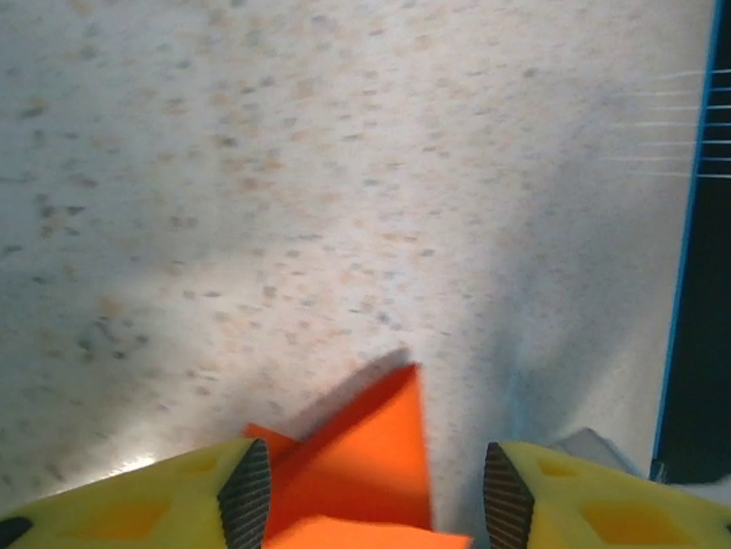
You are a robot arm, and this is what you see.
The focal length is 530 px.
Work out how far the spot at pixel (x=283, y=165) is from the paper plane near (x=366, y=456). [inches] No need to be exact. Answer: 3
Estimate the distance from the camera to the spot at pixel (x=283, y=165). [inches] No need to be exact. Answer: 5
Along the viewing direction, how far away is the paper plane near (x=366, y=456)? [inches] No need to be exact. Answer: 6
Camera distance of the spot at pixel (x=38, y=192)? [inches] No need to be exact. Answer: 3
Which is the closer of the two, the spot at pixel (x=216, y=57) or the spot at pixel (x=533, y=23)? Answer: spot at pixel (x=216, y=57)
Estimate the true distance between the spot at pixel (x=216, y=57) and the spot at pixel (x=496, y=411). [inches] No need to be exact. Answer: 7
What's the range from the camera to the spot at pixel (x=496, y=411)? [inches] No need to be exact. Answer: 9
